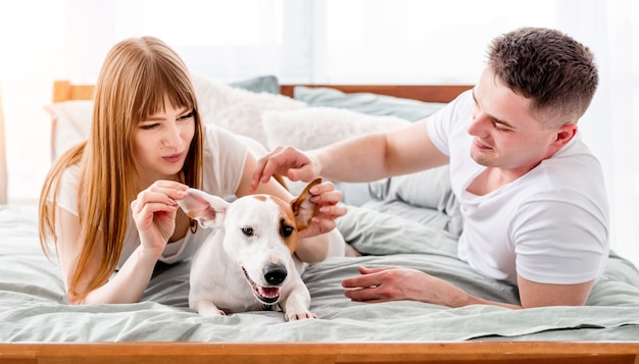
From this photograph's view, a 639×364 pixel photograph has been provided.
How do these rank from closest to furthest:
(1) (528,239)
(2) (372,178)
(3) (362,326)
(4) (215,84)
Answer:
1. (3) (362,326)
2. (1) (528,239)
3. (2) (372,178)
4. (4) (215,84)

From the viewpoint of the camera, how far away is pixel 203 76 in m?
3.01

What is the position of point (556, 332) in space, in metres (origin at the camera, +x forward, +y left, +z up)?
(1.35, -0.41, -0.26)

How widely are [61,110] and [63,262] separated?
1.43 meters

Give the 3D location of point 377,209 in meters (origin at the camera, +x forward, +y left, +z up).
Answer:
(2.60, -0.19, -0.09)

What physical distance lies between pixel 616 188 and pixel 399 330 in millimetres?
2361

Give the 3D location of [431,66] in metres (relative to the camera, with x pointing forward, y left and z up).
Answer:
(3.50, -0.50, 0.51)

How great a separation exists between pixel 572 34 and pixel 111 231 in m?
2.40

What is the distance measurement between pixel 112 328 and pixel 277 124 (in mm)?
1538

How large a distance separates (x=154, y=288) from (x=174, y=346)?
62cm

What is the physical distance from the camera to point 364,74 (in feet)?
11.5

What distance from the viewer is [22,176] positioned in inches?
135

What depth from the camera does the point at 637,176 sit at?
3.38m

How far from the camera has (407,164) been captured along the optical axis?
2137mm

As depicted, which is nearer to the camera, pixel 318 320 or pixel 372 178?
pixel 318 320

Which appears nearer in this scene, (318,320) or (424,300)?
(318,320)

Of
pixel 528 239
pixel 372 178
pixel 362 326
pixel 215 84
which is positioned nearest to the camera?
pixel 362 326

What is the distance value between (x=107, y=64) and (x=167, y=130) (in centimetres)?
20

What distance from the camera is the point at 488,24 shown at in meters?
3.45

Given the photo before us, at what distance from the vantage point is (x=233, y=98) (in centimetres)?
297

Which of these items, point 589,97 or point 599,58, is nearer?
point 589,97

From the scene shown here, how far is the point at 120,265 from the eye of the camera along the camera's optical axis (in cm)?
194

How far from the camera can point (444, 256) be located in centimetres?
211
